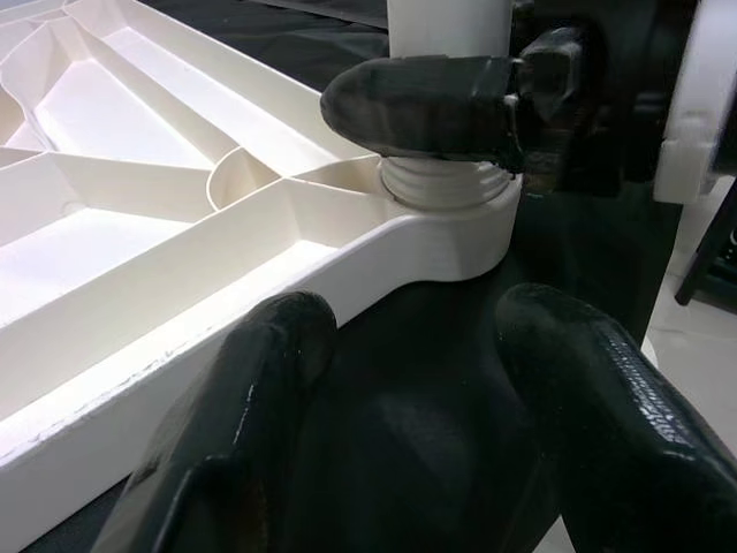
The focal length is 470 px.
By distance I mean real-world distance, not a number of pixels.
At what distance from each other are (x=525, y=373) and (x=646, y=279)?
0.417ft

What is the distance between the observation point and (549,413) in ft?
0.249

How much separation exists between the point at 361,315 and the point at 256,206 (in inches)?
2.03

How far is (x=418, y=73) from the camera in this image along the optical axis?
0.367 ft

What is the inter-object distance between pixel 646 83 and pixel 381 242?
8.1cm

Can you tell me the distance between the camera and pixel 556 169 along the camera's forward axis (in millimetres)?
110

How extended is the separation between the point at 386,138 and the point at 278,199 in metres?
0.056

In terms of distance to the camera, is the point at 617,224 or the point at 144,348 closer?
the point at 144,348

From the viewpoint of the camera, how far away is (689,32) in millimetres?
95

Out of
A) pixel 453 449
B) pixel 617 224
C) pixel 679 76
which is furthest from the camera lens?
pixel 617 224

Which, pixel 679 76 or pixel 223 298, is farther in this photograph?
pixel 223 298

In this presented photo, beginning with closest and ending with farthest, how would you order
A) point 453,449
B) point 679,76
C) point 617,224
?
point 679,76
point 453,449
point 617,224

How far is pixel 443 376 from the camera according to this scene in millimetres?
150

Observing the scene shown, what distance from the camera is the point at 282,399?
68 millimetres

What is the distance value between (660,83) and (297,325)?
91mm

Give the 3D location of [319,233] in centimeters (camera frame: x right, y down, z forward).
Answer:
(-1.9, -1.5, 17.4)

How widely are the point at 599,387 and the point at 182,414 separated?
2.23 inches

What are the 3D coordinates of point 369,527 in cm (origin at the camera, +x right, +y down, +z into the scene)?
(-0.1, 6.7, 12.4)

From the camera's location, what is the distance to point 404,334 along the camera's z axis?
0.526 ft

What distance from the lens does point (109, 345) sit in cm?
14.0

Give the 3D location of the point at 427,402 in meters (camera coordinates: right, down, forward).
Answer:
(0.017, 0.039, 0.144)

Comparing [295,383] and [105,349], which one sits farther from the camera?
[105,349]

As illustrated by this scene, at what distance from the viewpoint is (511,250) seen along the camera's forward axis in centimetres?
19.0
